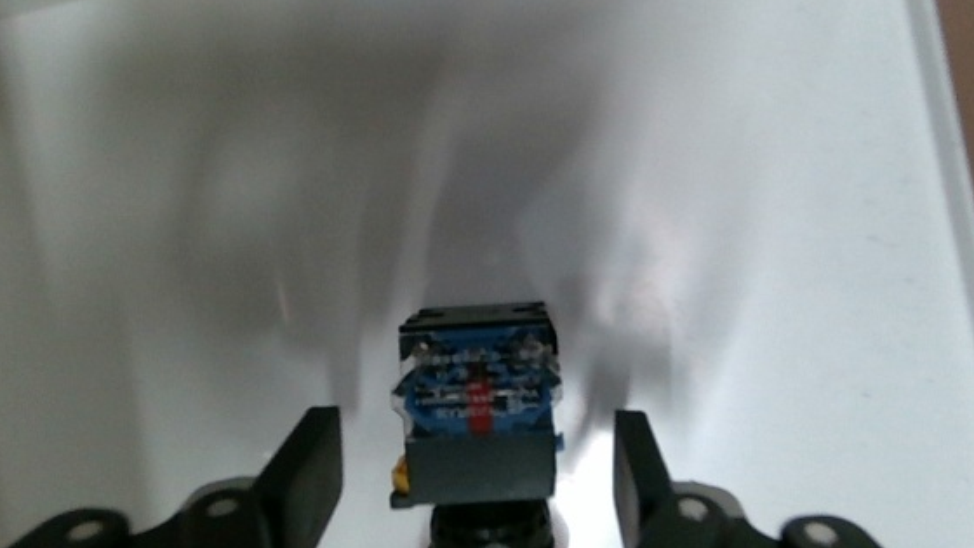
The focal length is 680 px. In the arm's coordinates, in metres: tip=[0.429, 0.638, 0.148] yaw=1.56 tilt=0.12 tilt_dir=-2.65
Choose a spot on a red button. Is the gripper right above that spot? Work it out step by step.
Red button: pixel (480, 413)
Spot straight below the gripper: (481, 442)
Gap right in the picture ≈ 0.003 m
Gap up in the picture ≈ 0.015 m
Picture right, in the arm's axes = (cos(yaw), sin(yaw)) = (cos(1.56), sin(1.56)) = (0.011, 1.000)
Picture up, in the arm's axes = (-sin(yaw), cos(yaw)) = (-1.000, 0.011)
Move = gap right × picture right + gap up × picture up = 0.003 × (0.011, 1.000) + 0.015 × (-1.000, 0.011) = (-0.015, 0.003) m
New position = tip + move = (0.429, 0.638) + (-0.015, 0.003) = (0.414, 0.641) m
Length of the move = √((-0.015)² + 0.003²) = 0.015 m
Lined up (within 0.02 m)? 0.015 < 0.02, so yes
